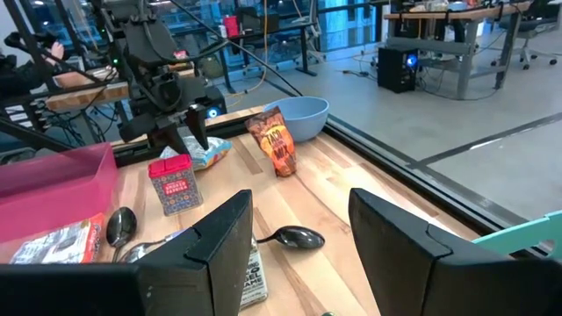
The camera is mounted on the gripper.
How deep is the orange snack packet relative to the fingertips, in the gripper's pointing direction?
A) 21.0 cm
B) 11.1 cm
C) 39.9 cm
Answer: C) 39.9 cm
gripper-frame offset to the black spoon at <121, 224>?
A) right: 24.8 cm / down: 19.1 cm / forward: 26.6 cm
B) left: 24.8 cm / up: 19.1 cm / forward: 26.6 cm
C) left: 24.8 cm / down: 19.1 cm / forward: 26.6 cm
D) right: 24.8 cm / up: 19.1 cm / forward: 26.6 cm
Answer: C) left: 24.8 cm / down: 19.1 cm / forward: 26.6 cm
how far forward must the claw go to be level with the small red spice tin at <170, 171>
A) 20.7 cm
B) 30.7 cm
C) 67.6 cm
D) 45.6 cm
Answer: B) 30.7 cm
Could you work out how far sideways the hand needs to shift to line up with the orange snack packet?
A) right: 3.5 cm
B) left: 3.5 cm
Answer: B) left: 3.5 cm
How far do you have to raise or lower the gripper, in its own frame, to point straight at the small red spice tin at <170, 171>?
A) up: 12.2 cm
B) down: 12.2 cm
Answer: B) down: 12.2 cm
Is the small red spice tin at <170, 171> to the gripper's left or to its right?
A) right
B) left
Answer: B) left
